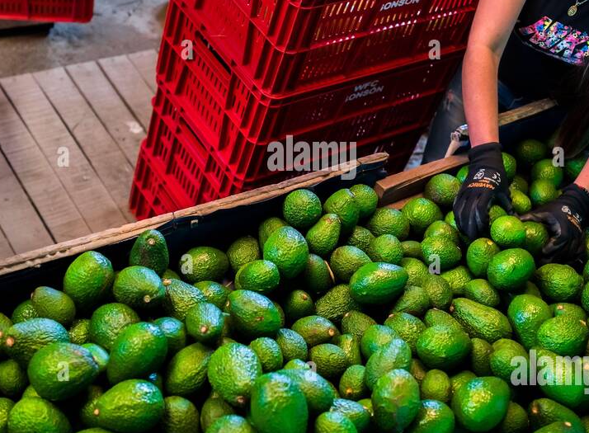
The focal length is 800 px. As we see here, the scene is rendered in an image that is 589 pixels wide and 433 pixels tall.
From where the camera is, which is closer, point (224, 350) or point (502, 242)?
point (224, 350)

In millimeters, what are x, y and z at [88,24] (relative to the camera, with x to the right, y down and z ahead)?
(-1362, -1274, 5329)

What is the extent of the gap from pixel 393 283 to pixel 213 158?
46.5 inches

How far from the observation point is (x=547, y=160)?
127 inches

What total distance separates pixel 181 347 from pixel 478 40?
5.50 feet

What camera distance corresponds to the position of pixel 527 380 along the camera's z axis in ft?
7.45

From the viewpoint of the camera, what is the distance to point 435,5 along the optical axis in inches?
128

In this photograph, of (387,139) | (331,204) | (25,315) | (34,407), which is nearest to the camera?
(34,407)

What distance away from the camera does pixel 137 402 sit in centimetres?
191

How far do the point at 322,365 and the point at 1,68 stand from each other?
339 centimetres

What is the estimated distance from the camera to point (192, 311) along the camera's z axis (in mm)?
2227

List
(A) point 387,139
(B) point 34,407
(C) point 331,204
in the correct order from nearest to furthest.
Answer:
(B) point 34,407 < (C) point 331,204 < (A) point 387,139

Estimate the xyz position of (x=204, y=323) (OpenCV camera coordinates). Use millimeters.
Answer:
(-238, 286, 2160)

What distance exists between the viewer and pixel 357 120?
3499mm

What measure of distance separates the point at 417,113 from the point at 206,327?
199cm

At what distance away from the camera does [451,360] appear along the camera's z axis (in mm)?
2273

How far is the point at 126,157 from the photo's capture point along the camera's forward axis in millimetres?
4471

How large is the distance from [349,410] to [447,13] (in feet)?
6.33

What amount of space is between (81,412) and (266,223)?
0.92 meters

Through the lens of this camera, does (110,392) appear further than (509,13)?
No

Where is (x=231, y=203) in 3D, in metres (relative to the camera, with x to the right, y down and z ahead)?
(-0.21, -0.04, 2.66)

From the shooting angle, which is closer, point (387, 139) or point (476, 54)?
point (476, 54)

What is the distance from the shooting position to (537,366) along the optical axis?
2.27 metres
